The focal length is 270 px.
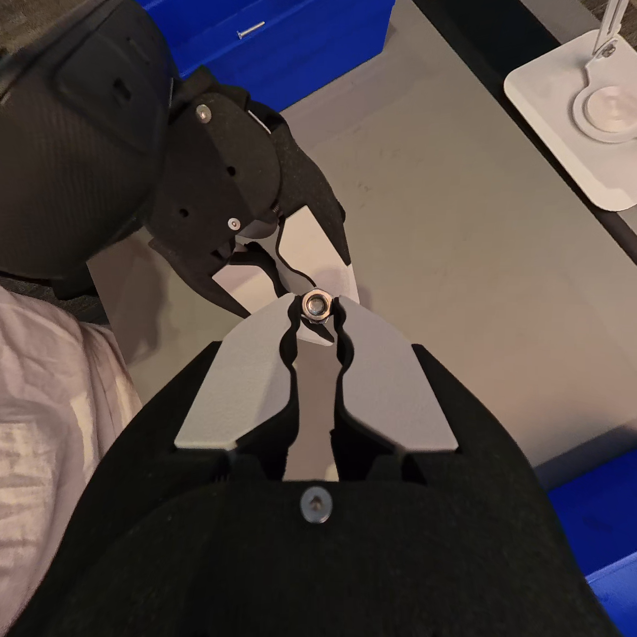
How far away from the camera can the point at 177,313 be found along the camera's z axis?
1.097 ft

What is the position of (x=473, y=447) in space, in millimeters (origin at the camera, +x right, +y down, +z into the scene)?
(36, 30, 62)

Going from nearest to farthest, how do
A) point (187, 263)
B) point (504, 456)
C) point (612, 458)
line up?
point (504, 456), point (187, 263), point (612, 458)

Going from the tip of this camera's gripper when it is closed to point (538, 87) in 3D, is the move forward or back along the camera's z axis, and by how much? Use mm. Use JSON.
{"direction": "forward", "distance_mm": 200}

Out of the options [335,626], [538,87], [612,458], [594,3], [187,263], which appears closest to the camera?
[335,626]

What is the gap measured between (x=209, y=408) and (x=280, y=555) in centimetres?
3.8

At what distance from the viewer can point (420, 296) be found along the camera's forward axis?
1.034 ft

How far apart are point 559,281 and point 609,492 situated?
209mm

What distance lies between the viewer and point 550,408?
0.935 feet

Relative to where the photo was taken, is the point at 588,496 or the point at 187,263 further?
the point at 588,496

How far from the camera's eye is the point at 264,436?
0.07 m

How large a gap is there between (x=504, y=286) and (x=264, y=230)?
290 millimetres

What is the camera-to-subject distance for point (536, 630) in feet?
0.12

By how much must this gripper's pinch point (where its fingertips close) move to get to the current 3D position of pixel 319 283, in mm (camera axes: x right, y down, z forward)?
(1, -11, 11)

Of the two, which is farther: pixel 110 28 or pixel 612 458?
pixel 612 458

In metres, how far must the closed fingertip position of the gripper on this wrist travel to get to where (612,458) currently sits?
0.36

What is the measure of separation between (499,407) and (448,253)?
0.18 meters

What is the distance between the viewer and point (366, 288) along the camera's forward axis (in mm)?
322

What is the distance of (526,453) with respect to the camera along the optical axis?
0.28m

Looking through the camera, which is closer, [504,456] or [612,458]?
[504,456]

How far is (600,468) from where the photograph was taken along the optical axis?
10.51 inches

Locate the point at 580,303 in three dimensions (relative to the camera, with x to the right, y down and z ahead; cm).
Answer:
(29.5, -1.7, 30.0)

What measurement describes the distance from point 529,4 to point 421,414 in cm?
60.8

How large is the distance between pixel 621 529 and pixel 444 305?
0.715 ft

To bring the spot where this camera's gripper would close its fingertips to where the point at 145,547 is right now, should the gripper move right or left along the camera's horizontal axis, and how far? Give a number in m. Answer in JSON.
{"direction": "left", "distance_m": 0.027}

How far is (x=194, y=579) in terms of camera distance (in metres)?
0.04

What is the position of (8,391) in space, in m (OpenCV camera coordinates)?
(-0.287, 0.067, 0.248)
